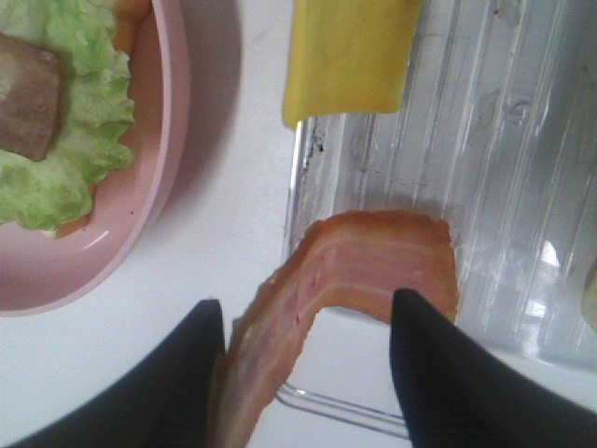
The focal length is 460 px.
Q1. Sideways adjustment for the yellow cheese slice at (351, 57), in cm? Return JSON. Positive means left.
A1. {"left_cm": -1.7}

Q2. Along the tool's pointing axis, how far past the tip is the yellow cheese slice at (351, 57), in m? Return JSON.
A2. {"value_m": 0.046}

